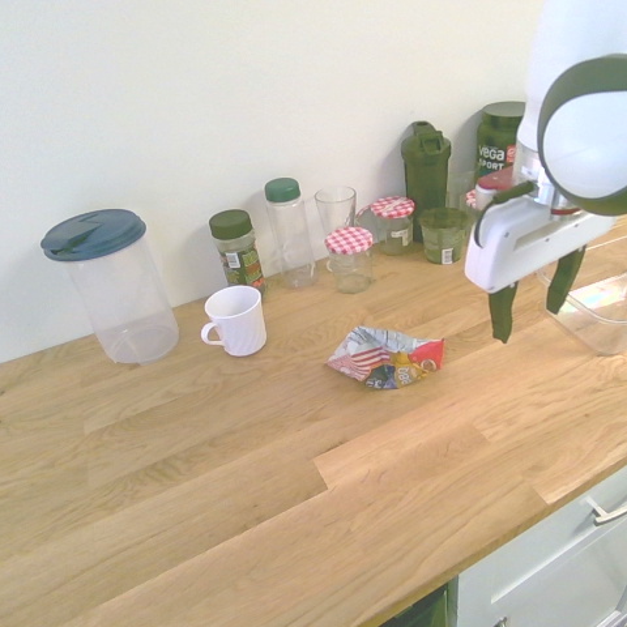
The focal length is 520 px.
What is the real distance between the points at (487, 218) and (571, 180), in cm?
12.4
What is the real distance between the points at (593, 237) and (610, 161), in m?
0.256
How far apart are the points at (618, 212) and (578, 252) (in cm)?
22.9
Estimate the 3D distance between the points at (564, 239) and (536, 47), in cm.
18.6
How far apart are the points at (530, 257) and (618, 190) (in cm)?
18.4
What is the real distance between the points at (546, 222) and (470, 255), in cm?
8.0
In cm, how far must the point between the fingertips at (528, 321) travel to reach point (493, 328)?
5.0
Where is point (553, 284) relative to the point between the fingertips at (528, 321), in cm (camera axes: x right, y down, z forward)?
2.9, -4.4, -0.1
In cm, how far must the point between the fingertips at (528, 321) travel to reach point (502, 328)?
5.5
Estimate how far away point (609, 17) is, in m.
0.369
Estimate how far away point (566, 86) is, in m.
0.323
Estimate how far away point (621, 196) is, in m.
0.323
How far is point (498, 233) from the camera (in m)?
0.454
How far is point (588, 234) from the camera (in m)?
0.542
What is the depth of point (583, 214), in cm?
52.2
